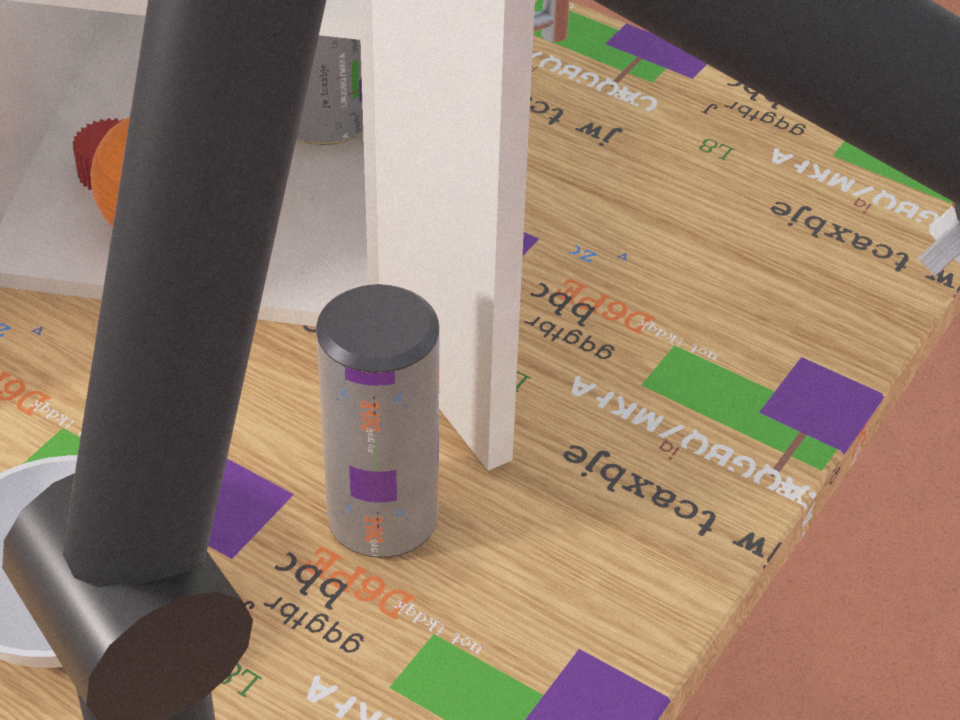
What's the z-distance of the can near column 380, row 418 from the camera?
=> The can near column 380, row 418 has a depth from the camera of 815 millimeters.
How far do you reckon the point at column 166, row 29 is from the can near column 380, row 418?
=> The point at column 166, row 29 and the can near column 380, row 418 are 333 millimeters apart.
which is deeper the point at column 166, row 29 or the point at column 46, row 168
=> Of the point at column 166, row 29 and the point at column 46, row 168, the more remote from the camera is the point at column 46, row 168.
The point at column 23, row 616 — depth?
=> The estimated depth of the point at column 23, row 616 from the camera is 857 millimeters.
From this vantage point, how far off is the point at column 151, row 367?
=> The distance between the lens and the point at column 151, row 367 is 565 millimeters.
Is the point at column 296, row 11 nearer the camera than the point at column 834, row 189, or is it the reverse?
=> Between the point at column 296, row 11 and the point at column 834, row 189, the one more in the foreground is the point at column 296, row 11.
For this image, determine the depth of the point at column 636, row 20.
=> The point at column 636, row 20 has a depth from the camera of 520 millimeters.
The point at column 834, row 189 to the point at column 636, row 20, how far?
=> The point at column 834, row 189 and the point at column 636, row 20 are 584 millimeters apart.
